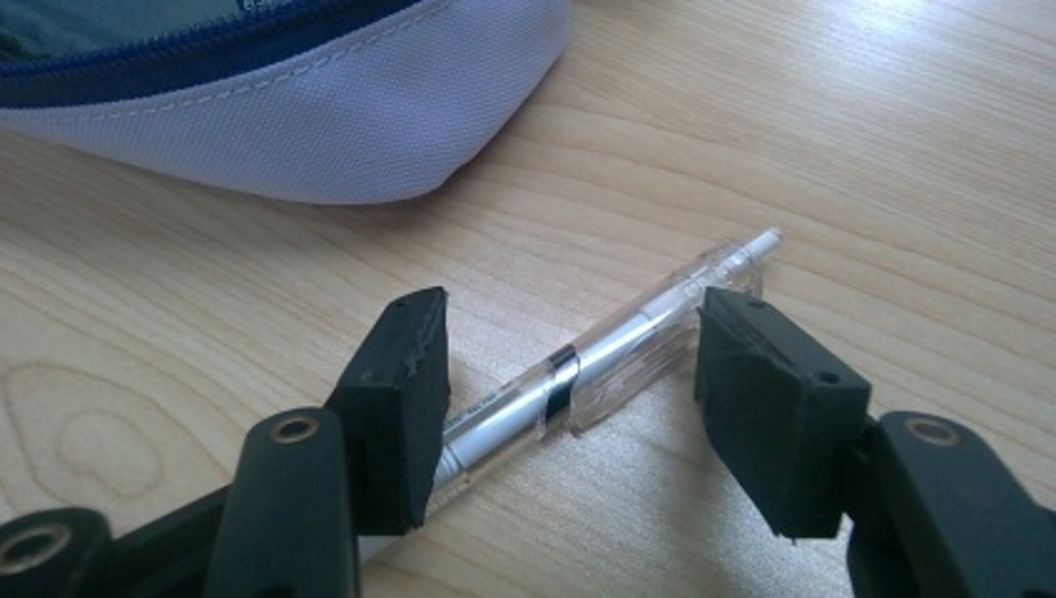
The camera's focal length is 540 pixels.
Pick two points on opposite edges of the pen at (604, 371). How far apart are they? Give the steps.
Real size ≈ 1.6 cm
Opposite edges: (581, 336), (623, 401)
Size in pixels = √((623 - 581)² + (401 - 336)²) = 77 px
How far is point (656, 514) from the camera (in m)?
0.098
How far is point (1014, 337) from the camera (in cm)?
11.3
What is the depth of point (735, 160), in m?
0.136
